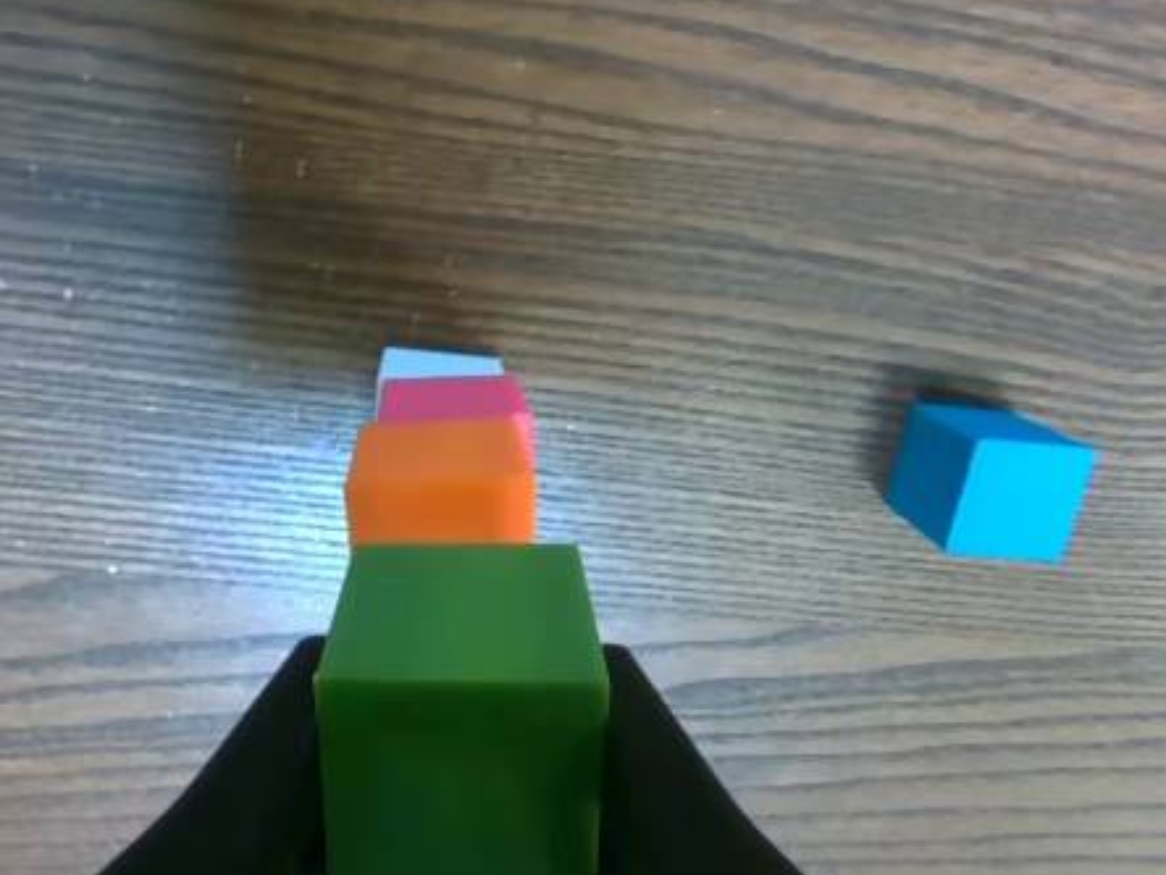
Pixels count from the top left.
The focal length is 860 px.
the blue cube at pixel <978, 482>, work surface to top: 0.027 m
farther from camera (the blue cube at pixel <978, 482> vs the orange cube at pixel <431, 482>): the blue cube
